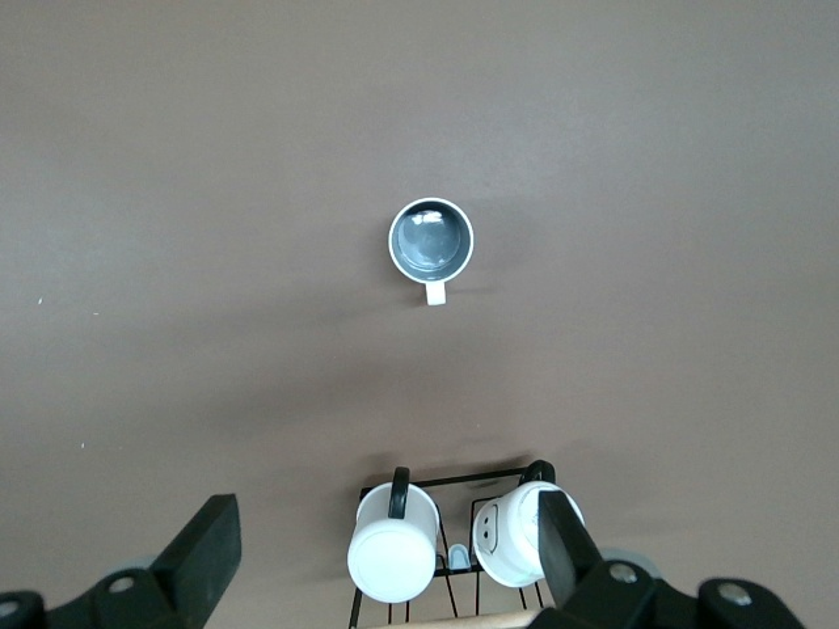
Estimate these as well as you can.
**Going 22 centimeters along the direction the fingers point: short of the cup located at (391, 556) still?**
yes

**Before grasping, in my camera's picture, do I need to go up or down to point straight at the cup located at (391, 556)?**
down

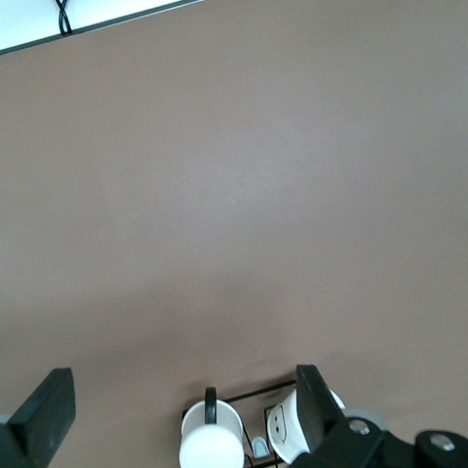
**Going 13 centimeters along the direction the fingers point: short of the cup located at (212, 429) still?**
yes

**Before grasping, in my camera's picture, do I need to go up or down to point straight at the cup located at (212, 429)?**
down

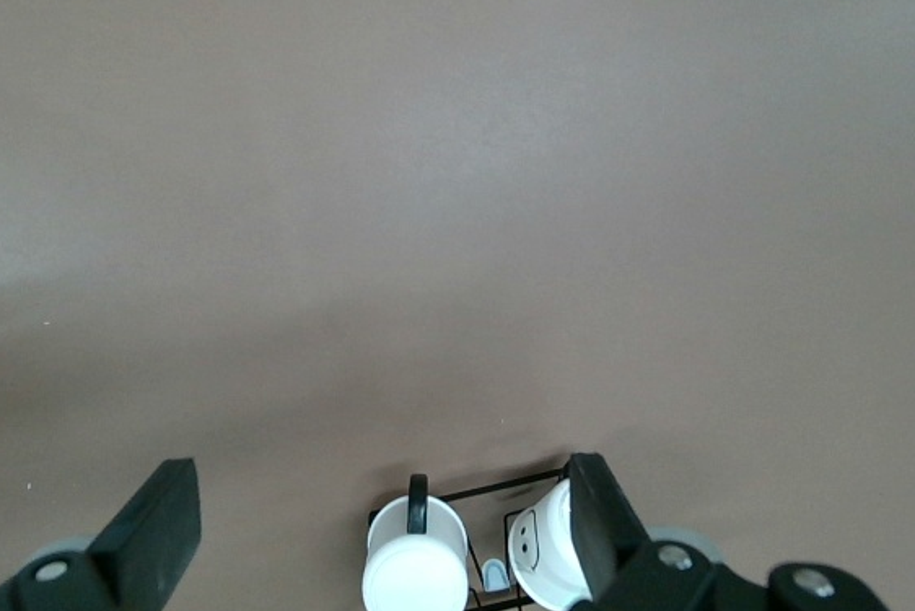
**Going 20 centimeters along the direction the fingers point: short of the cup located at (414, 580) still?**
yes

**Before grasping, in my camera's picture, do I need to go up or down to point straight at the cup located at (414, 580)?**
down

